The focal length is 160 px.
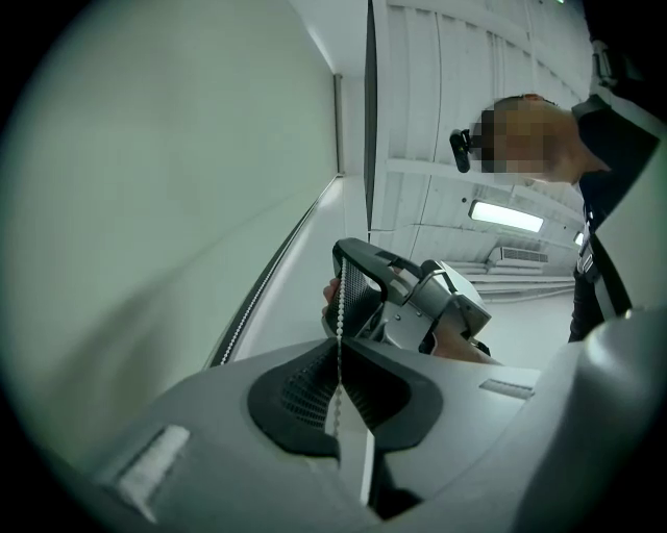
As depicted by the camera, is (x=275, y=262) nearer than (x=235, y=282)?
No

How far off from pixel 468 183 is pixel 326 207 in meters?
1.605

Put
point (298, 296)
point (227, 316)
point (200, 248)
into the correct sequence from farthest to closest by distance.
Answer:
point (298, 296), point (227, 316), point (200, 248)

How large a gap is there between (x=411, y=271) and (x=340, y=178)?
111.6cm

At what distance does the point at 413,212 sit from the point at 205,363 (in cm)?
184.1

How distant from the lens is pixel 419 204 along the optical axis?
1457 mm

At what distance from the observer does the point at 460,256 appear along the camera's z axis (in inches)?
68.74

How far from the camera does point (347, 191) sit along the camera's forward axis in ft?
2.687

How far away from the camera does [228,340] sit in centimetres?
21.5

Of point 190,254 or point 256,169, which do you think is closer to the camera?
point 190,254

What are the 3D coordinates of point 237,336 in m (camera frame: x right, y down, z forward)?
(-0.166, 0.124, 0.233)

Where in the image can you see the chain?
(340, 312)

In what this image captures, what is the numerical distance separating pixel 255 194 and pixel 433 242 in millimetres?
1967

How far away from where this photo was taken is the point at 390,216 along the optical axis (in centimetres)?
159.6

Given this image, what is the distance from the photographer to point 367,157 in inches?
44.29

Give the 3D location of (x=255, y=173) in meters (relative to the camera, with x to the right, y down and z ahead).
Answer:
(-0.146, -0.172, 0.252)

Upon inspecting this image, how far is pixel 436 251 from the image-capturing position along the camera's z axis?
69.98 inches

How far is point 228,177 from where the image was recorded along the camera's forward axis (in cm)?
19.2
